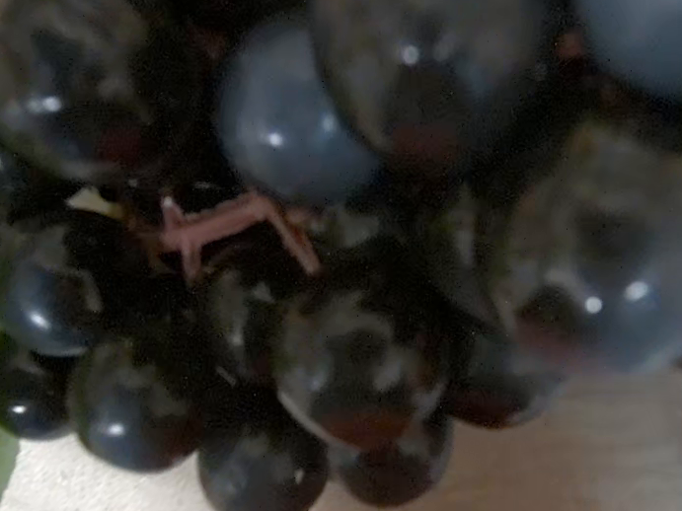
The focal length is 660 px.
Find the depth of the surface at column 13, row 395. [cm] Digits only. 9.8
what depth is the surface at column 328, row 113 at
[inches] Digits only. 2.2
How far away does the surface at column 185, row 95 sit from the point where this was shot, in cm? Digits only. 6.2
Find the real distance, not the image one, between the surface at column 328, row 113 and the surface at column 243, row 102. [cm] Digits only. 0.8
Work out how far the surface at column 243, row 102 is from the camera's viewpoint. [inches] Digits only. 2.4
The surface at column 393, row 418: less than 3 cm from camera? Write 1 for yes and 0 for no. 0
